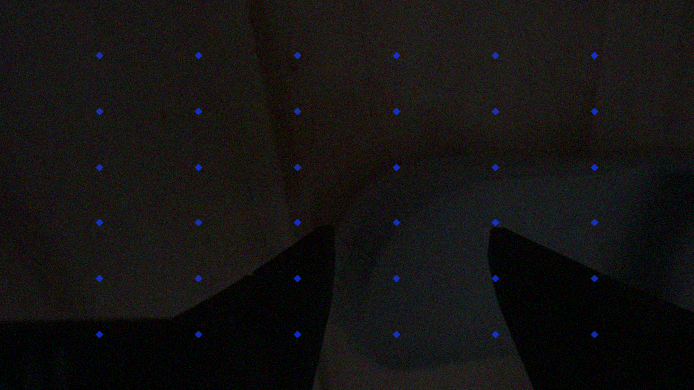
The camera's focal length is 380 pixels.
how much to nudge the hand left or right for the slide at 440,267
Maybe 1.5 centimetres to the right.
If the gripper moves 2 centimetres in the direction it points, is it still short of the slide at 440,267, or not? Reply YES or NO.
YES.
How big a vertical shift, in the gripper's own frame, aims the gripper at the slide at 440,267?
Moving 3.0 centimetres down aligns it.
